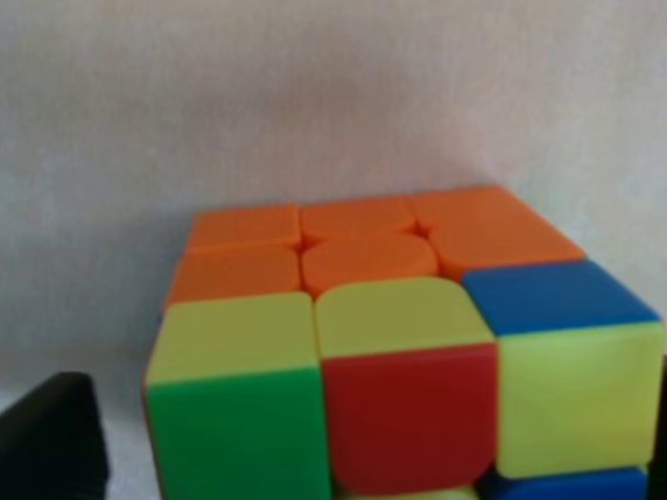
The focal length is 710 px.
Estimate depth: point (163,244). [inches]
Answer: 5.1 in
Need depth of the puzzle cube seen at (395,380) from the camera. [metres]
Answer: 0.081 m
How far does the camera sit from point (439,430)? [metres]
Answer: 0.084 m
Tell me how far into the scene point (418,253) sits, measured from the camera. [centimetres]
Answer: 10.1 cm
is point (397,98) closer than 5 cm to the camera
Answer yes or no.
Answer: no
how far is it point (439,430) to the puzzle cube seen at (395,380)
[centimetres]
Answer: 0.9 cm
